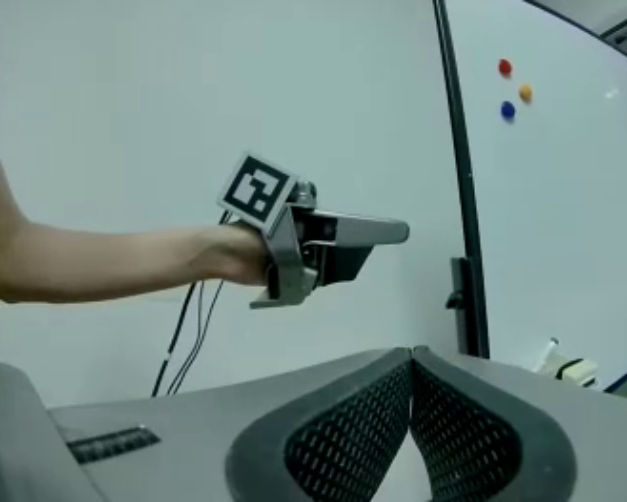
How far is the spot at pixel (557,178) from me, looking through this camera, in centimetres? 35.3
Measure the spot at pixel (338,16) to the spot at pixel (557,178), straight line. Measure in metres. 1.114
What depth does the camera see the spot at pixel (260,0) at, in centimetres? 96.0
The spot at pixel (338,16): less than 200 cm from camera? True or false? true
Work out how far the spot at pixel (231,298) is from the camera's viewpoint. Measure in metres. 0.919
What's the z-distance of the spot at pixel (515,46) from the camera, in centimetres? 35.4
